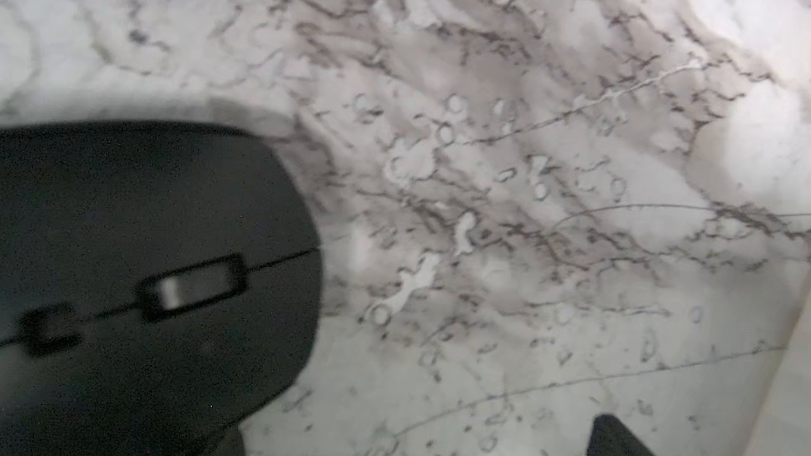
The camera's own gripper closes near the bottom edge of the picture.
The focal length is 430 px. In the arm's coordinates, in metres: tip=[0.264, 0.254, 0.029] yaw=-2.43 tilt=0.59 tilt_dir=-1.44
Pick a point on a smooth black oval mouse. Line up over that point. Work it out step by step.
Smooth black oval mouse: pixel (58, 310)
Going straight down, the gripper lands at: (403, 416)
Offset right in the picture ≈ -0.064 m
Offset up in the picture ≈ 0.034 m
Picture right, in the arm's axes = (cos(yaw), sin(yaw)) = (cos(-2.43), sin(-2.43)) = (-0.757, -0.653)
Picture up, in the arm's axes = (-sin(yaw), cos(yaw)) = (0.653, -0.757)
Move = offset right × picture right + offset up × picture up = -0.064 × (-0.757, -0.653) + 0.034 × (0.653, -0.757) = (0.071, 0.016) m
New position = tip + move = (0.264, 0.254) + (0.071, 0.016) = (0.335, 0.270) m
Distance to move = √(0.071² + 0.016²) = 0.073 m
Lined up to begin with (within 0.02 m)? 0.073 ≥ 0.02, so no
